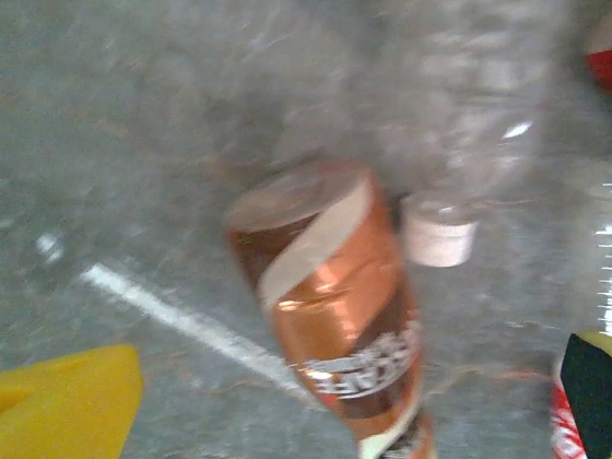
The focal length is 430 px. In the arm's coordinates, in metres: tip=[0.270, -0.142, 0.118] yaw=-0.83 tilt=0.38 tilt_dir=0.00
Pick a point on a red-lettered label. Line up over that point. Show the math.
Red-lettered label: pixel (569, 443)
Going straight down, the gripper lands at: (313, 282)
Error right in the picture: about 0.143 m
Error up in the picture: about -0.122 m
Picture right, in the arm's axes = (cos(yaw), sin(yaw)) = (cos(-0.83), sin(-0.83)) = (0.675, -0.738)
Picture up, in the arm's axes = (-sin(yaw), cos(yaw)) = (0.738, 0.675)
Move = error right * picture right + error up * picture up = 0.143 * (0.675, -0.738) + (-0.122) * (0.738, 0.675) = (0.006, -0.188) m
New position = tip + move = (0.270, -0.142) + (0.006, -0.188) = (0.276, -0.330) m
Length of the move = sqrt(0.006^2 + (-0.188)^2) = 0.188 m
Lined up before moving (within 0.02 m)? 0.188 >= 0.02, so no
